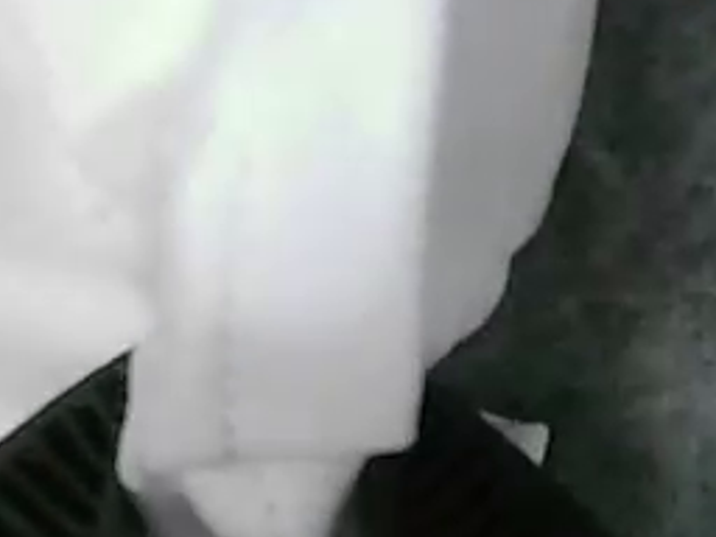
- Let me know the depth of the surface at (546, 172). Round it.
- about 11 centimetres
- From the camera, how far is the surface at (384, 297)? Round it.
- about 11 centimetres
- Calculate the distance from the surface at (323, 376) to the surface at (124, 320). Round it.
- about 2 centimetres
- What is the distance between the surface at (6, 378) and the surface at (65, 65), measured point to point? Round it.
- about 3 centimetres
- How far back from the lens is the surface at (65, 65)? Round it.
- about 10 centimetres
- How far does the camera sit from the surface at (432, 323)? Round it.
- about 11 centimetres
